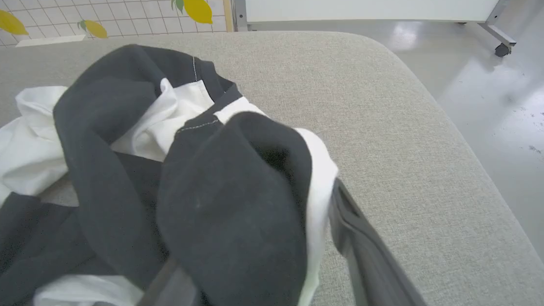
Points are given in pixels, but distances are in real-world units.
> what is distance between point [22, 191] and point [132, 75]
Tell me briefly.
The distance separating point [22, 191] and point [132, 75] is roughly 115mm.
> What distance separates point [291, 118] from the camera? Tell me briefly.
The estimated depth of point [291, 118] from the camera is 245mm.
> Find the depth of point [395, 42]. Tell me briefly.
The camera sees point [395, 42] at a depth of 1039mm.
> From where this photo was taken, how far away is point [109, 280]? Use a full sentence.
Seen from the camera, point [109, 280] lies at a depth of 146mm.
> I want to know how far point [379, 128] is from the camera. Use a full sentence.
Relative to the camera, point [379, 128] sits at a depth of 257mm.
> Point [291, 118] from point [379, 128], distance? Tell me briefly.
The distance from point [291, 118] to point [379, 128] is 97mm.
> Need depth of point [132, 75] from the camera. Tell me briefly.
Point [132, 75] appears at a camera distance of 193mm.
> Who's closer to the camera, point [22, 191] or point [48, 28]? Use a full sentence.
In the comparison between point [22, 191] and point [48, 28], the closer to the camera is point [22, 191].
